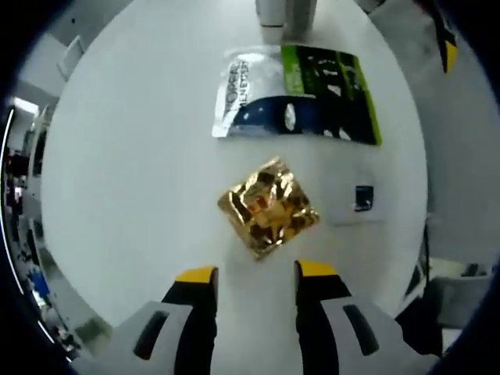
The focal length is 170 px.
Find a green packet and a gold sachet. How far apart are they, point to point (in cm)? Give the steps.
Green packet: at (276, 89), depth ≈ 13.2 cm
Gold sachet: at (268, 208), depth ≈ 13.0 cm
Difference in the image plane ≈ 10.7 cm
Depth difference = 13.2 - 13.0 = 0.2 cm
Distance = √(difference in the image plane² + depth difference²) = √(10.7² + 0.2²) = 10.7 cm
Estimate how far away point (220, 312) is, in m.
0.131
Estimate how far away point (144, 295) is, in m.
0.141
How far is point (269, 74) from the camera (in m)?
0.134
